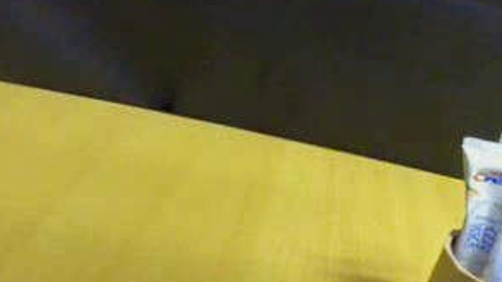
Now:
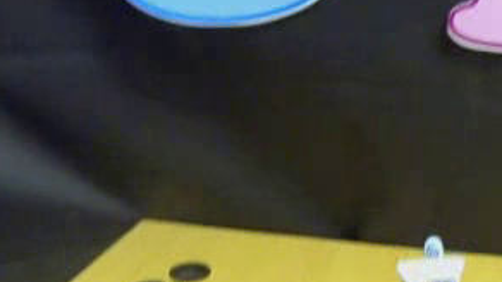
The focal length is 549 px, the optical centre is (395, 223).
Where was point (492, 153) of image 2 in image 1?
[330, 20]
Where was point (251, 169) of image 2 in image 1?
[61, 20]
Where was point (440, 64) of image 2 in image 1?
out of view
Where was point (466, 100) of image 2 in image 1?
out of view
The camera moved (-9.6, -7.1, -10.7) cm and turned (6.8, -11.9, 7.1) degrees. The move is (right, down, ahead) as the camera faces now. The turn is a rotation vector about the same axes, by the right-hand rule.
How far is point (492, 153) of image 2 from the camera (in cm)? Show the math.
Match in image 1: (330, 20)
Lens distortion: too large to triangulate
Depth ≈ 65.5 cm
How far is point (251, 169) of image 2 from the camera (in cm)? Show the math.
Match in image 1: (61, 20)
Lens distortion: too large to triangulate
Depth ≈ 68.0 cm
